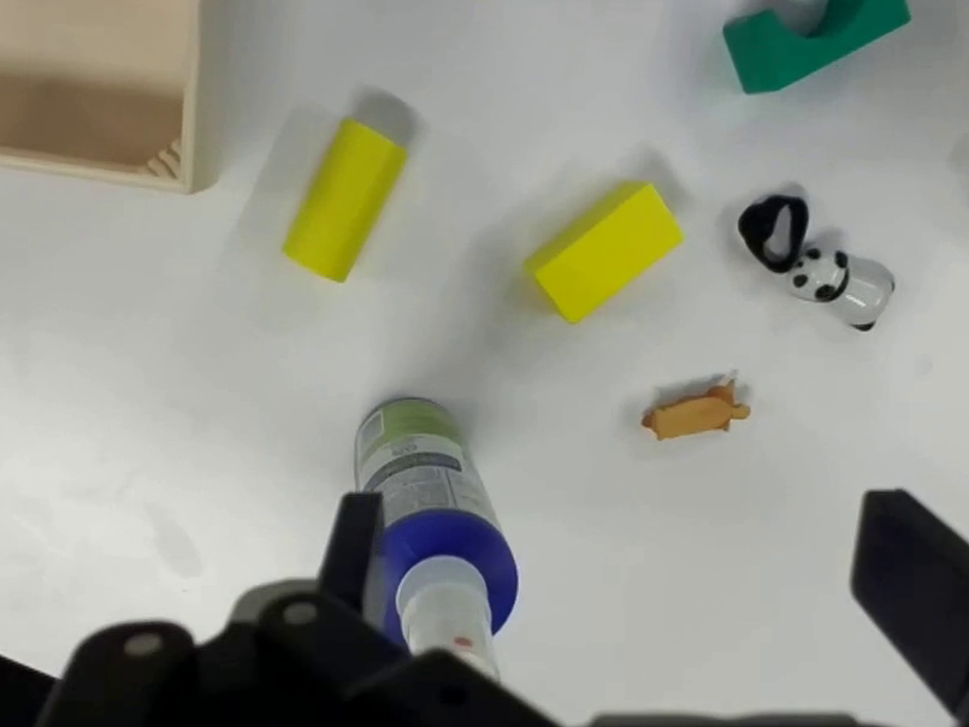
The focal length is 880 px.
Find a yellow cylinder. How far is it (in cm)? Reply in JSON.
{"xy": [343, 200], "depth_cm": 34.1}
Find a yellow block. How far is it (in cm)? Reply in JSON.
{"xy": [607, 250], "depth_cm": 35.8}
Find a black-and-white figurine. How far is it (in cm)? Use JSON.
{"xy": [857, 291], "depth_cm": 39.6}
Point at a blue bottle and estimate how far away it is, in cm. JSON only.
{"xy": [441, 535], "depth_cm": 25.9}
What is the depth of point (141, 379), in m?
0.378
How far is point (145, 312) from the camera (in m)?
0.370
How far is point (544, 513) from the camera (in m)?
0.420
